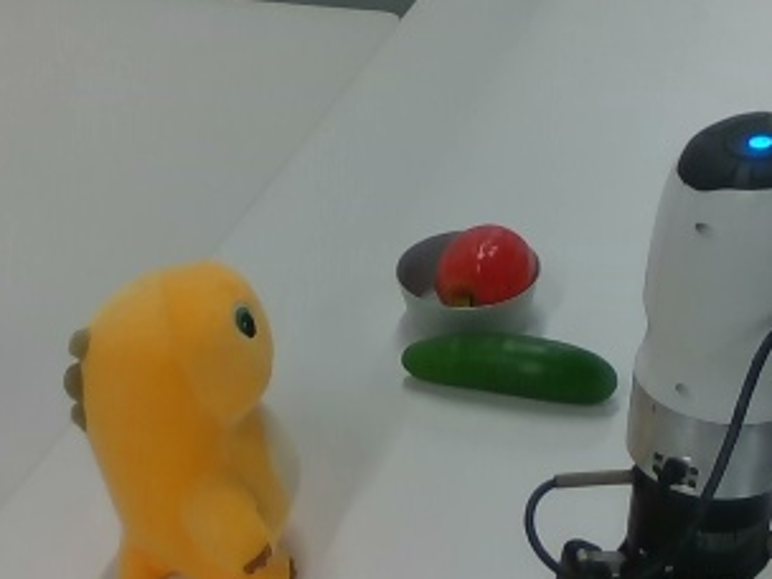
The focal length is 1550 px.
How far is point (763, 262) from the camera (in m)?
0.69
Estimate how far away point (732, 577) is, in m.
0.84
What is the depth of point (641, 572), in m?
0.84
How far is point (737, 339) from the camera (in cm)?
71.4
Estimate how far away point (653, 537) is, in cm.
80.9
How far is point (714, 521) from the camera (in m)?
0.79
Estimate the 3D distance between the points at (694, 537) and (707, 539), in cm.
0.6
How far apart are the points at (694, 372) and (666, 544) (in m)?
0.11
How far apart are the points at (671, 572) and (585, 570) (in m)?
0.05
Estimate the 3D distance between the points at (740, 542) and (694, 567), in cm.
2.7
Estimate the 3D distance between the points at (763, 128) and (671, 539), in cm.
22.0
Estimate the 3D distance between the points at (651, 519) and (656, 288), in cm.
13.8
